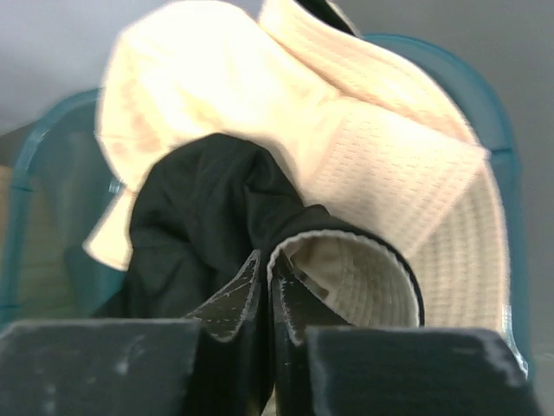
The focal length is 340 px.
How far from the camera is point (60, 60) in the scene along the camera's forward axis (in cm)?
33.2

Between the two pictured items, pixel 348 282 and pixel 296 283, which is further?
pixel 348 282

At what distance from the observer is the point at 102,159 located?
0.314 m

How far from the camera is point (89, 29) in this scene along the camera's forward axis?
301 millimetres

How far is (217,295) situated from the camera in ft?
0.311

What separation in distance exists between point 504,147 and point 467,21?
0.147m

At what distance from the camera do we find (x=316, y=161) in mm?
164

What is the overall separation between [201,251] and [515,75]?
0.242 metres

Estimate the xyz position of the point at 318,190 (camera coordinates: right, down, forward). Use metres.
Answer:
(0.020, -0.010, 0.166)

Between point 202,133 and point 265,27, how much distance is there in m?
0.067

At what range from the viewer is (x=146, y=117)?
9.33 inches

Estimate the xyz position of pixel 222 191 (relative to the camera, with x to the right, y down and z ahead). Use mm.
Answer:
(-27, -10, 167)

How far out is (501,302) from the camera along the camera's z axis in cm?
13.6

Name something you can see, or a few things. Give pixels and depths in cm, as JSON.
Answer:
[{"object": "black hat", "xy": [199, 208], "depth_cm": 17.6}, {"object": "beige hat", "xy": [346, 104], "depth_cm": 15.5}]

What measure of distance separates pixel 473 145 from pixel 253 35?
0.112 meters

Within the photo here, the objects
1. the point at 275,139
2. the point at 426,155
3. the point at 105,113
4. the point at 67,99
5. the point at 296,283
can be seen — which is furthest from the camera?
the point at 67,99

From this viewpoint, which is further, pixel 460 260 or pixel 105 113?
pixel 105 113

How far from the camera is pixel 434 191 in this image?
14.3cm
